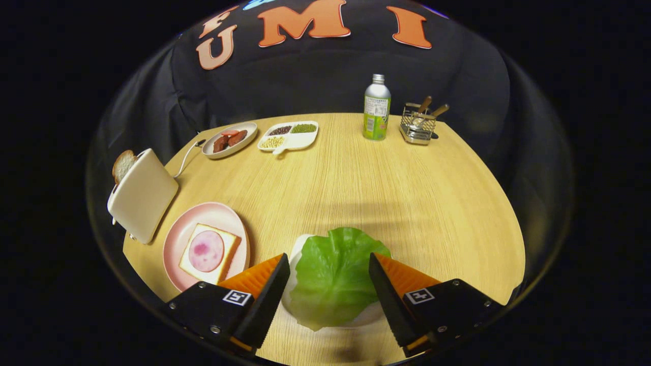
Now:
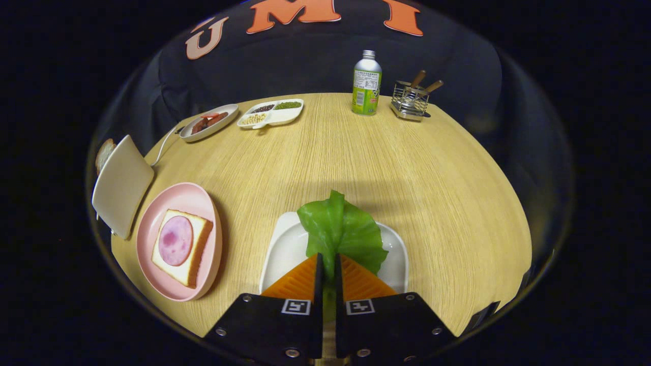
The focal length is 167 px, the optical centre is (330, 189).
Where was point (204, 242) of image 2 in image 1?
[233, 254]
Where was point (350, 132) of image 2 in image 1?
[360, 160]
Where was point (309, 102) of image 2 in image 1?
[324, 125]
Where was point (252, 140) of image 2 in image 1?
[272, 164]
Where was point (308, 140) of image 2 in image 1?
[323, 166]
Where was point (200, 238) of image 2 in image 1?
[230, 251]
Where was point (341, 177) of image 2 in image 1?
[349, 203]
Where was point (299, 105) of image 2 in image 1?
[314, 129]
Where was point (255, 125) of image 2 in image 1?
[274, 150]
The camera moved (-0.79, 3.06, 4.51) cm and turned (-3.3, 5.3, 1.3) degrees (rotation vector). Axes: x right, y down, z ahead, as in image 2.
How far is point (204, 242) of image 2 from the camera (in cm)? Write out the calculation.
Match in image 1: (233, 254)
Lens distortion: too large to triangulate
Depth by eye ~ 14.7 cm
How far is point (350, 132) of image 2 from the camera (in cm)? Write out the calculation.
Match in image 1: (360, 160)
Lens distortion: too large to triangulate
Depth by eye ~ 29.8 cm
